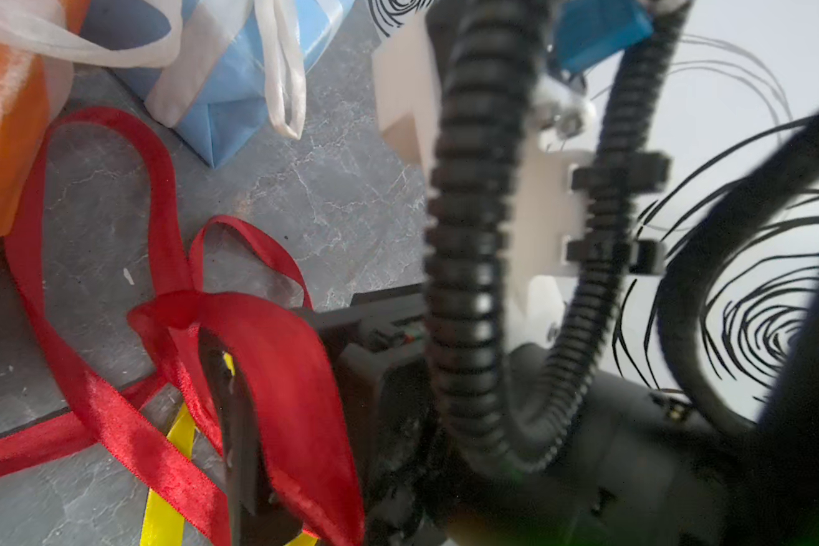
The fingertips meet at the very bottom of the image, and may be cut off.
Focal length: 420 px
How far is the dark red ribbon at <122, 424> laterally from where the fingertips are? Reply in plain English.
The lateral move that lines the hand up with the dark red ribbon at <122, 424> is 4.2 inches left.
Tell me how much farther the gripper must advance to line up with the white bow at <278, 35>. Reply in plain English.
To be level with the white bow at <278, 35>, the gripper must still advance 6.9 inches.
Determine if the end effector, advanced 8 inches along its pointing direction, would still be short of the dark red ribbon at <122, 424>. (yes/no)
No.
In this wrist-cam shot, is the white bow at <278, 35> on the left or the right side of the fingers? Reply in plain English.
The white bow at <278, 35> is positioned to the gripper's left.
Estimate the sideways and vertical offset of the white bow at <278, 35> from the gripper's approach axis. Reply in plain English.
The alignment correction needed for the white bow at <278, 35> in gripper coordinates is 1.5 inches left and 4.0 inches up.
